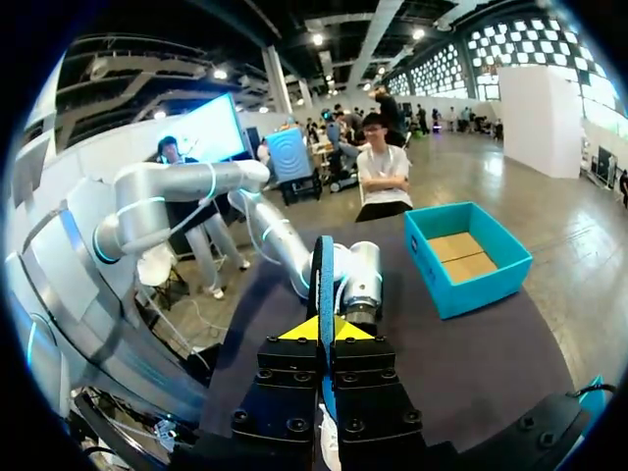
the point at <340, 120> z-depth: 12ft.
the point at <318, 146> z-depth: 14ft.
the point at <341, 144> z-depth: 11ft.
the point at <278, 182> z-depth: 11ft.
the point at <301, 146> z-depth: 10ft.
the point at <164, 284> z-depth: 7ft.
